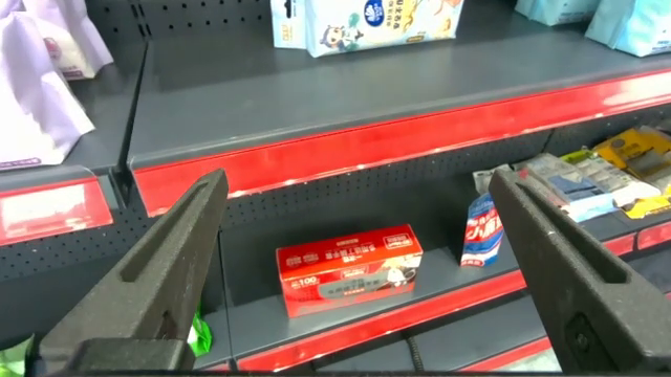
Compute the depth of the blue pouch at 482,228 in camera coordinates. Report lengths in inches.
24.7in
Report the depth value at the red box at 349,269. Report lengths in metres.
0.558m
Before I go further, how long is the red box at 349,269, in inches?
9.4in
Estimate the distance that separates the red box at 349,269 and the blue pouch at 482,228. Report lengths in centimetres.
26.6cm
